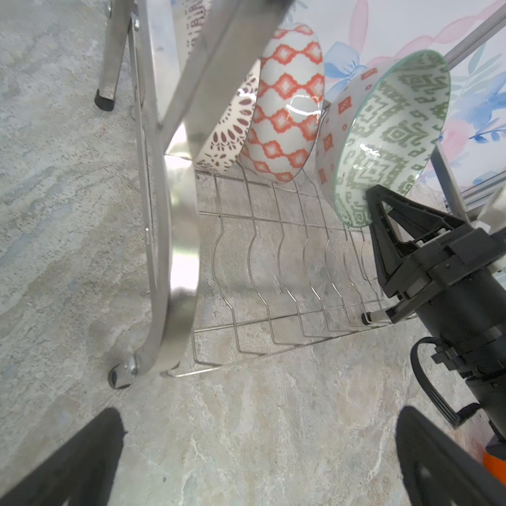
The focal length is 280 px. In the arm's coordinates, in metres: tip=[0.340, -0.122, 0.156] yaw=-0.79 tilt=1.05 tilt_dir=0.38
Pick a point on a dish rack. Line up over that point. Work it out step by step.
Dish rack: pixel (290, 310)
Going straight down, the gripper lands at: (142, 417)
Gap right in the picture ≈ 0.142 m
Gap up in the picture ≈ 0.095 m
Picture right, in the arm's axes = (cos(yaw), sin(yaw)) = (cos(-0.79), sin(-0.79)) = (0.704, -0.710)
Picture up, in the arm's axes = (-sin(yaw), cos(yaw)) = (0.710, 0.704)
Move = gap right × picture right + gap up × picture up = 0.142 × (0.704, -0.710) + 0.095 × (0.710, 0.704) = (0.167, -0.034) m
New position = tip + move = (0.340, -0.122) + (0.167, -0.034) = (0.507, -0.156) m
Length of the move = √(0.167² + (-0.034)²) = 0.170 m
Lined up before moving (within 0.02 m)? 0.170 ≥ 0.02, so no
